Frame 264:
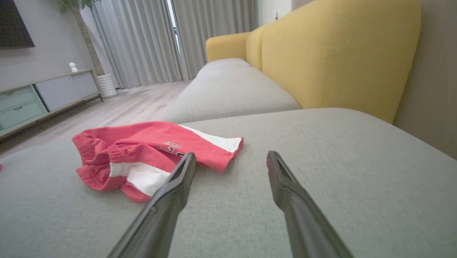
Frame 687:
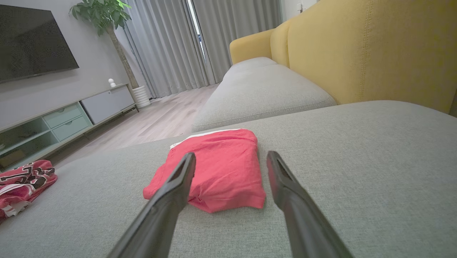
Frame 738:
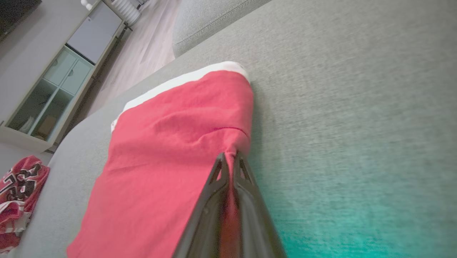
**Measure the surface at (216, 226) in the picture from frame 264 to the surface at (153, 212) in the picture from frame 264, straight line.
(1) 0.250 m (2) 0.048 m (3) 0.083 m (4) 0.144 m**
4

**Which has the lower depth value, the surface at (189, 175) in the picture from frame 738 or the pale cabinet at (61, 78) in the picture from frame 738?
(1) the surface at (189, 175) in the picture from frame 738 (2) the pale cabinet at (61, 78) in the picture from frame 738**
1

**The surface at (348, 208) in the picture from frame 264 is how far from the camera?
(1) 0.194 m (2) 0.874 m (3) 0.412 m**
1

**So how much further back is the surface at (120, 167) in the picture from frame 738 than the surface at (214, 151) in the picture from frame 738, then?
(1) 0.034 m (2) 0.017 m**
1

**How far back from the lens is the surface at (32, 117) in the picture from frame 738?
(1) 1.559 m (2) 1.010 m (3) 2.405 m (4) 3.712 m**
1

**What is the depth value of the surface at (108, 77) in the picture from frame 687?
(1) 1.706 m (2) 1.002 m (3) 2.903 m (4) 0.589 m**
3

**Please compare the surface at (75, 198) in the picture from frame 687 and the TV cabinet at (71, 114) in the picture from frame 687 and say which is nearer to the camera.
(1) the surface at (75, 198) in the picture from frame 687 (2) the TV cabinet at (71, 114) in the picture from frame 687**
1

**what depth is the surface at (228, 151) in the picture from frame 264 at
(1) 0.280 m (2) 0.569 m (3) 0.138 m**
1

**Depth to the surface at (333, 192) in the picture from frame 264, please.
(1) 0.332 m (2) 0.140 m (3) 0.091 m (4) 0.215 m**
4

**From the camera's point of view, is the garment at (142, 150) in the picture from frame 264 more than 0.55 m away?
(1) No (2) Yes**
1

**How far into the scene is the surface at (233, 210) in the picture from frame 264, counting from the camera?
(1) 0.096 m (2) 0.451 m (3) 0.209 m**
3

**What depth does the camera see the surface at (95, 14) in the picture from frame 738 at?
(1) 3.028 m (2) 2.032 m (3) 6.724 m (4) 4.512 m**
2

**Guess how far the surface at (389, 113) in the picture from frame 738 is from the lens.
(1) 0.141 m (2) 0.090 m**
2

